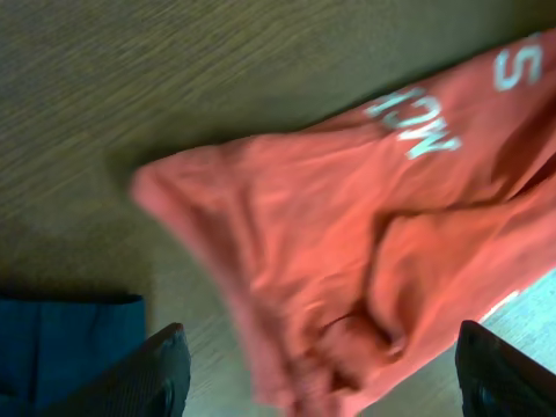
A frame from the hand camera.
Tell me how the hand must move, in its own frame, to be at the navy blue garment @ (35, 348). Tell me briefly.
Looks like 6.8 in left, 4.0 in down and 3.6 in forward.
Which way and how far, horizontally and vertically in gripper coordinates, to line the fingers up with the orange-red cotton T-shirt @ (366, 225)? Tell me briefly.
Move 1.2 in right and 2.4 in down.
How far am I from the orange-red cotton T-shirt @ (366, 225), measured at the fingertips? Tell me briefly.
I'd put it at 7.3 in.
